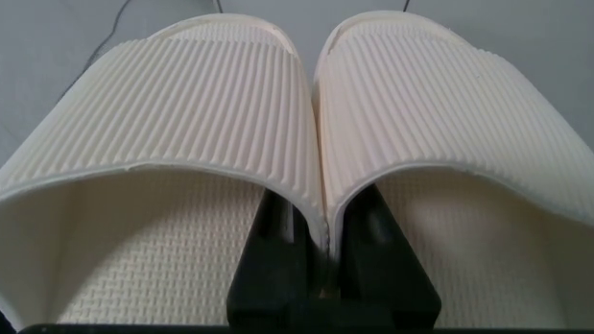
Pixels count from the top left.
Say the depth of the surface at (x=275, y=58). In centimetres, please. About 13.2 centimetres.
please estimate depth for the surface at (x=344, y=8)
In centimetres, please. About 29.1 centimetres.
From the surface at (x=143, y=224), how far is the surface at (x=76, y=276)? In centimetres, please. About 3.4 centimetres.
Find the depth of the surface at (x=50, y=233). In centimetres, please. About 11.6 centimetres.
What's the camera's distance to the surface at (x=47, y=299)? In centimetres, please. About 11.6 centimetres.
